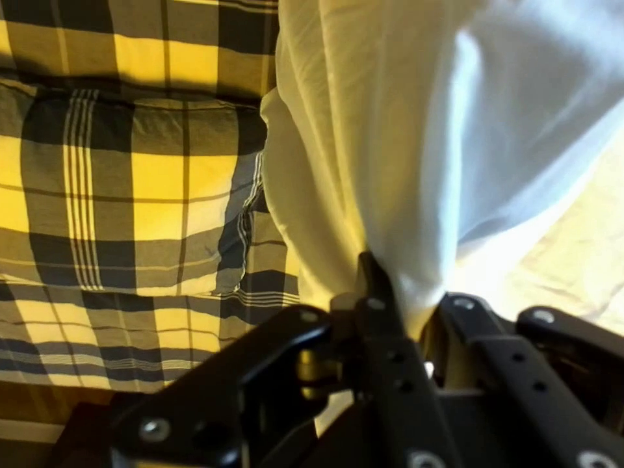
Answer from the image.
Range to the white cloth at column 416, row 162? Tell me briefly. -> Roughly 13.9 cm.
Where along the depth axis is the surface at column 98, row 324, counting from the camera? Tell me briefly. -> Roughly 113.0 cm.
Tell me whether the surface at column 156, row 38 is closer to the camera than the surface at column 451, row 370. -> No
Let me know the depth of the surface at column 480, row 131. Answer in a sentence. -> That's 14.9 cm.
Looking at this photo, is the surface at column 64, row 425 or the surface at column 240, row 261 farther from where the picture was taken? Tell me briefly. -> The surface at column 64, row 425, by depth.
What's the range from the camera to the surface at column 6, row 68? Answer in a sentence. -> It's roughly 74.5 cm from the lens.
